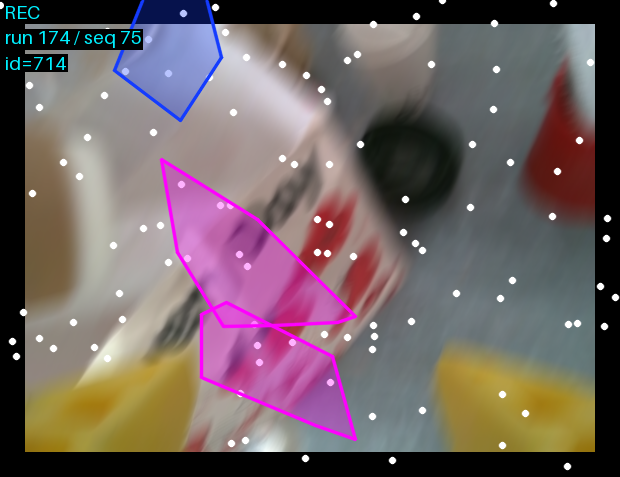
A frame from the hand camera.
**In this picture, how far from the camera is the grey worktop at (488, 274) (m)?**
0.319

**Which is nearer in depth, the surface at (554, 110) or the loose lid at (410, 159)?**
surface at (554, 110)

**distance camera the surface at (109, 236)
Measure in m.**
0.119

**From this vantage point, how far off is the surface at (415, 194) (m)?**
0.305

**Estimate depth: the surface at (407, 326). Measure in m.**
0.328

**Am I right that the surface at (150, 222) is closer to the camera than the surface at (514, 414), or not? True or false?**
False

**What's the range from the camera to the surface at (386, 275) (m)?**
0.274

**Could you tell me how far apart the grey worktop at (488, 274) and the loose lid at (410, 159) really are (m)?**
0.128

